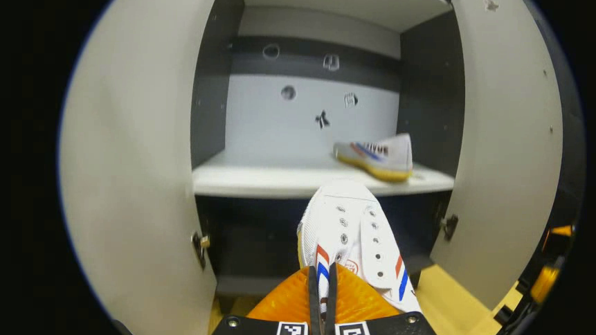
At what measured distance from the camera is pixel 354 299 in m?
0.09

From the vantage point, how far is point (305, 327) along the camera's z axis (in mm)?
68

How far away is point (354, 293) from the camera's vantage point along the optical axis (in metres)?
0.09

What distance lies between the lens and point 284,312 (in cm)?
8.2

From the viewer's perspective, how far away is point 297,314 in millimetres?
80

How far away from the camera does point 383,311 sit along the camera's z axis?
0.08 metres

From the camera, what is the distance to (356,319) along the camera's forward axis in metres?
0.07

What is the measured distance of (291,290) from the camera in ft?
0.33
